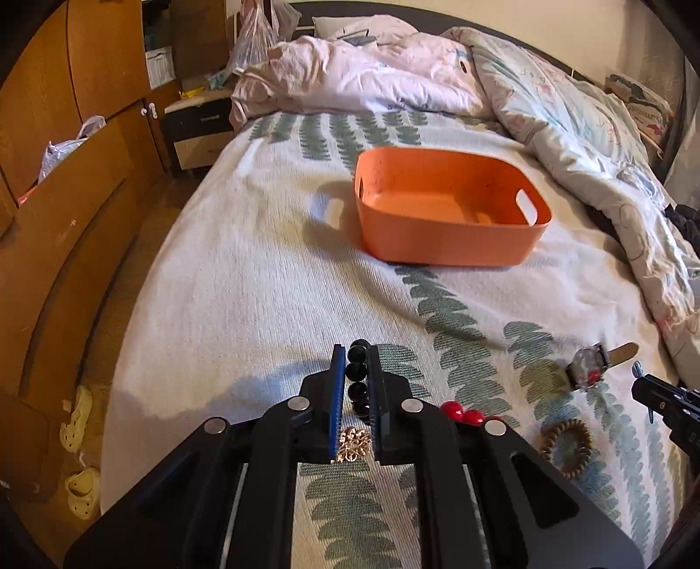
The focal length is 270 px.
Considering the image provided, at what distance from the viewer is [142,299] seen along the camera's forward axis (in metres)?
0.235

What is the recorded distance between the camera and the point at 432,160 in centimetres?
29.6

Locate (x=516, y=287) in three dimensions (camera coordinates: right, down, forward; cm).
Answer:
(16.7, 0.2, 23.8)

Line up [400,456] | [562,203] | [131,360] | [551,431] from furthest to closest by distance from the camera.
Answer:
[562,203], [131,360], [551,431], [400,456]

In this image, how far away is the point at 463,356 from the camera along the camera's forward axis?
201 mm

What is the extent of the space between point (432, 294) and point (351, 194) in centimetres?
16.7

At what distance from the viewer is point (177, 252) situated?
0.879 feet

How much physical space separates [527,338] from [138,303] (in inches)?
15.50

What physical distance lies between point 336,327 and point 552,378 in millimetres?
196

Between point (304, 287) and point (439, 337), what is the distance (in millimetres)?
122

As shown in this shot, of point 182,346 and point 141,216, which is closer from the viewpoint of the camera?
point 182,346

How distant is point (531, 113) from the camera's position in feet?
1.625

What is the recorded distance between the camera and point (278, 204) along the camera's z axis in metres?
0.299

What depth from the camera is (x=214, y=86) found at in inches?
36.01

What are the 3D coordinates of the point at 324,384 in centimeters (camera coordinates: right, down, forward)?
(-0.9, 3.4, 8.7)

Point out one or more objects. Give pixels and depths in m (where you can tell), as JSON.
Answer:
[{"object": "crumpled duvet", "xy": [569, 131]}, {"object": "orange bin", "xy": [451, 210], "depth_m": 0.315}, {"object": "black bead bracelet", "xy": [357, 377]}, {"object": "nightstand", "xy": [197, 127], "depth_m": 0.942}, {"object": "brown coil hair tie", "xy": [567, 447]}, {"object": "wristwatch", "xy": [591, 366]}]

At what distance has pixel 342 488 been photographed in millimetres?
138

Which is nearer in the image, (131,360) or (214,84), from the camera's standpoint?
(131,360)
